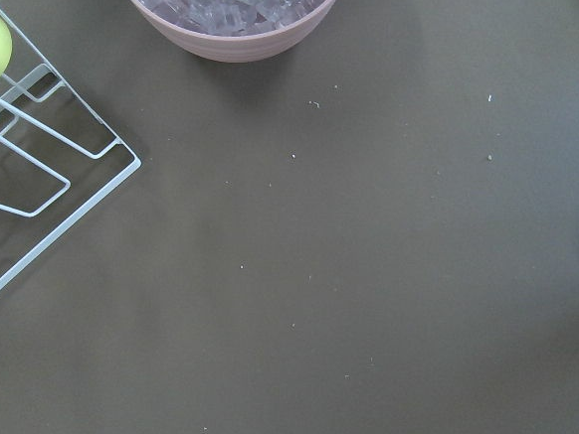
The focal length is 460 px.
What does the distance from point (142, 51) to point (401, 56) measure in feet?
0.806

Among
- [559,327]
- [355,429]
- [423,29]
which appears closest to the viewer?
[355,429]

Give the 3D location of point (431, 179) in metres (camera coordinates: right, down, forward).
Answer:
(0.128, -0.034, 0.421)

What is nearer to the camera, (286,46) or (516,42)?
(286,46)

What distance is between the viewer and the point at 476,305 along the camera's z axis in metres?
0.400

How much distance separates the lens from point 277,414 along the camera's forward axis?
37.4cm

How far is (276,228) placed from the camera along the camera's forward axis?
1.327ft

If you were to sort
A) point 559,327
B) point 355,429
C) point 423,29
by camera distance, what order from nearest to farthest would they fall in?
1. point 355,429
2. point 559,327
3. point 423,29

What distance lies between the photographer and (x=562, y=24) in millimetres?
462

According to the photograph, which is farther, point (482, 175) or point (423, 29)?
point (423, 29)

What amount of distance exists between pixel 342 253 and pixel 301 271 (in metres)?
0.039

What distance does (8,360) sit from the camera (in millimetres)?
371

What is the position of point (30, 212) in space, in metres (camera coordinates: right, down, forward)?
(-0.224, -0.004, 0.396)

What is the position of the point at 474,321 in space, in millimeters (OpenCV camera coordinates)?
(157, 89, 397)

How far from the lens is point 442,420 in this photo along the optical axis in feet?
1.245

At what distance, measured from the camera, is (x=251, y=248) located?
0.400 meters

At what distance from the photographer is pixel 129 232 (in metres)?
0.397

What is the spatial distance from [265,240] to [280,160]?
7.5 cm

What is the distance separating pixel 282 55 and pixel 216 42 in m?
0.111

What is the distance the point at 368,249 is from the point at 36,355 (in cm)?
29.0

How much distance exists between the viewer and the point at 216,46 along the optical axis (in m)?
0.349

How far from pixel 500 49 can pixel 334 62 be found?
0.163 metres

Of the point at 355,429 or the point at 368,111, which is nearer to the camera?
the point at 355,429
